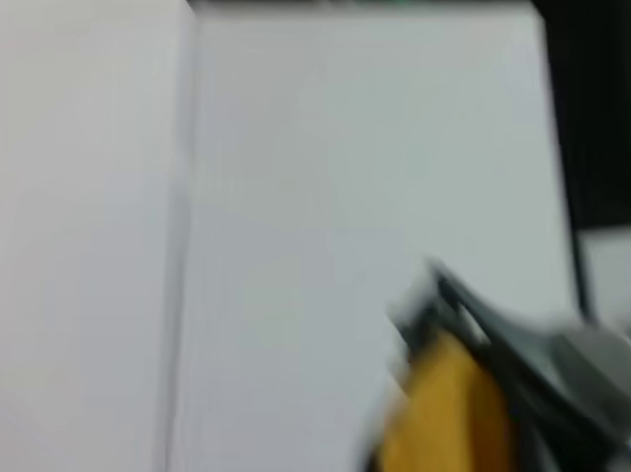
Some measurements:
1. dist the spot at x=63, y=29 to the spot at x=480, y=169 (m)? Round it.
About 0.43 metres.
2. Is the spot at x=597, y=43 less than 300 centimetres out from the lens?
no
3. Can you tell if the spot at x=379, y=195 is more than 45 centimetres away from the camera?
yes
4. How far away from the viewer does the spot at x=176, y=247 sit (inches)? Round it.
Roughly 41 inches from the viewpoint.
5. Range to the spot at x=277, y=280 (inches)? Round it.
I'd estimate 40 inches.
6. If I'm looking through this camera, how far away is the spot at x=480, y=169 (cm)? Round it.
It's about 106 centimetres away.
